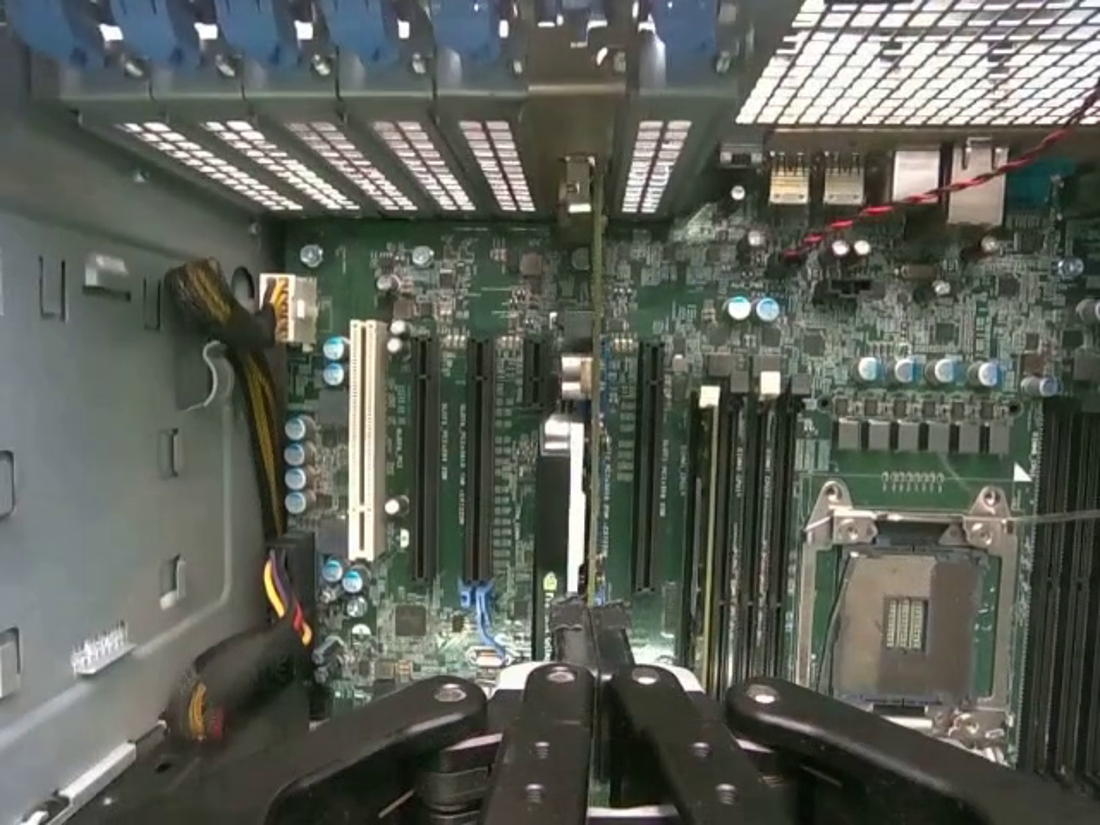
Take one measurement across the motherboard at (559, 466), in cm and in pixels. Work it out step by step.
Actual size: about 27.2 cm
Edges: (289, 466), (1049, 466)
Size in pixels = 1049 - 289 = 760 px
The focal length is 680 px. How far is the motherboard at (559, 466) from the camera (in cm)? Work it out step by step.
Depth = focal length * actual size / size in pixels = 680 * 27.2 / 760 = 24.3 cm
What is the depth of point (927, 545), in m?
0.24
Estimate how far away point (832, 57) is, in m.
0.16
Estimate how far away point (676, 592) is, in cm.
24.6
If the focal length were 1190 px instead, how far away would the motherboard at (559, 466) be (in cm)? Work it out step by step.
Depth = focal length * actual size / size in pixels = 1190 * 27.2 / 760 = 42.6 cm
